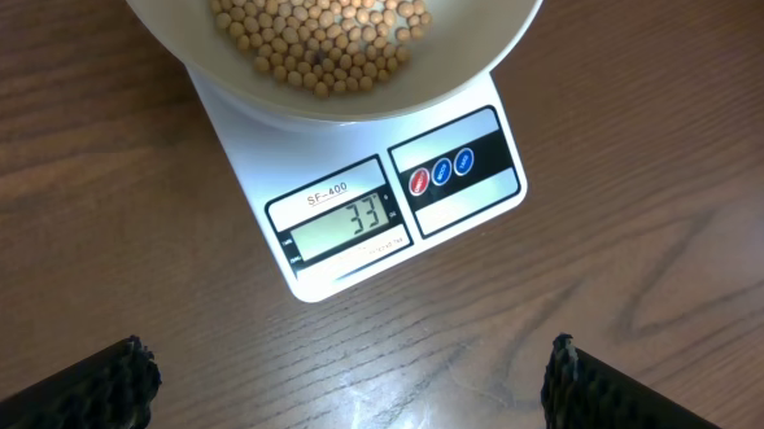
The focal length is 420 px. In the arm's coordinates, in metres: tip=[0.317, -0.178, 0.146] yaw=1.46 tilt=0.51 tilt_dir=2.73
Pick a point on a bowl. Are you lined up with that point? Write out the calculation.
Bowl: pixel (468, 52)
Where the gripper would land: (311, 288)
Error right in the picture ≈ 0.059 m
Error up in the picture ≈ 0.105 m
Picture right, in the arm's axes = (cos(yaw), sin(yaw)) = (cos(1.46), sin(1.46)) = (0.111, 0.994)
Picture up, in the arm's axes = (-sin(yaw), cos(yaw)) = (-0.994, 0.111)
Move = error right * picture right + error up * picture up = 0.059 * (0.111, 0.994) + 0.105 * (-0.994, 0.111) = (-0.098, 0.070) m
Goal = tip + move = (0.317, -0.178) + (-0.098, 0.070) = (0.219, -0.108) m
Length of the move = sqrt((-0.098)^2 + 0.070^2) = 0.120 m
Lined up (within 0.02 m)? 0.120 >= 0.02, so no
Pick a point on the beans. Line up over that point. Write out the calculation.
Beans: pixel (318, 34)
Where the gripper would land: (311, 288)
Error right in the picture ≈ 0.000 m
Error up in the picture ≈ 0.125 m
Picture right, in the arm's axes = (cos(yaw), sin(yaw)) = (cos(1.46), sin(1.46)) = (0.111, 0.994)
Picture up, in the arm's axes = (-sin(yaw), cos(yaw)) = (-0.994, 0.111)
Move = error right * picture right + error up * picture up = 0.000 * (0.111, 0.994) + 0.125 * (-0.994, 0.111) = (-0.124, 0.014) m
Goal = tip + move = (0.317, -0.178) + (-0.124, 0.014) = (0.193, -0.164) m
Length of the move = sqrt((-0.124)^2 + 0.014^2) = 0.125 m
Lined up already (within 0.02 m)? 0.125 >= 0.02, so no
